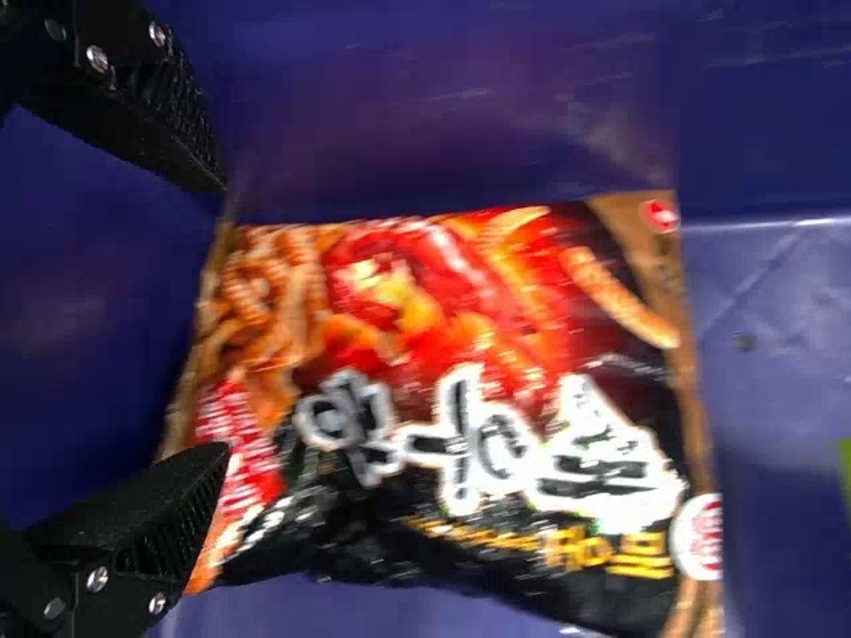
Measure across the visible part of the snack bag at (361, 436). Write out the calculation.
Real span ~ 19.5 cm
Edges: (164, 452), (701, 411)
Apparent span = sqrt((701 - 164)**2 + (452 - 411)**2) = 539 px
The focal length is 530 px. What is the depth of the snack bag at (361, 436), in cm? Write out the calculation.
Depth = focal length * real span / apparent span = 530 * 19.5 / 539 = 19.2 cm
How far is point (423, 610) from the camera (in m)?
0.20
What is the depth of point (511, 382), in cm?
18.0
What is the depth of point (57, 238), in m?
0.17
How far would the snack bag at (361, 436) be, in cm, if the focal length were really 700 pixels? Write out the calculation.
Depth = focal length * real span / apparent span = 700 * 19.5 / 539 = 25.3 cm
